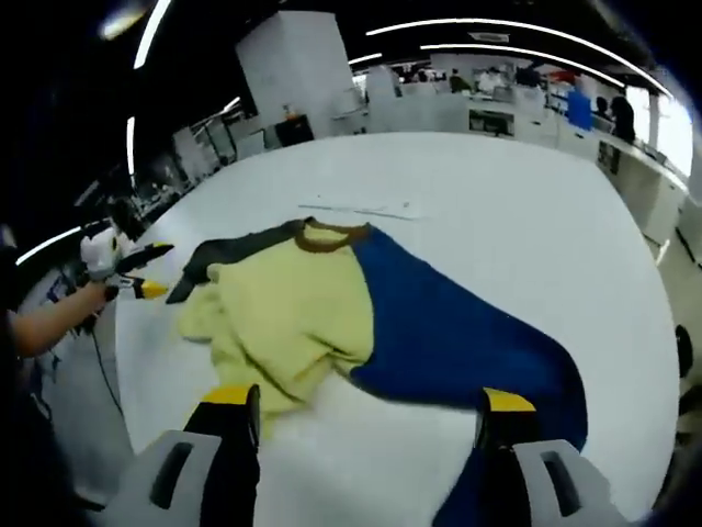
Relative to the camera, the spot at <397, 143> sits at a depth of 681 mm.
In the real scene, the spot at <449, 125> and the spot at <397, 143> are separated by 259 mm, point to point.
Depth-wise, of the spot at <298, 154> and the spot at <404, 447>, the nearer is the spot at <404, 447>.
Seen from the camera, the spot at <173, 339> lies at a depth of 273 mm.
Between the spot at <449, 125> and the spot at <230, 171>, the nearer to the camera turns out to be the spot at <449, 125>.
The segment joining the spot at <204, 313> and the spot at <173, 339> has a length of 81 mm.
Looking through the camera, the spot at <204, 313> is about 289 mm away.
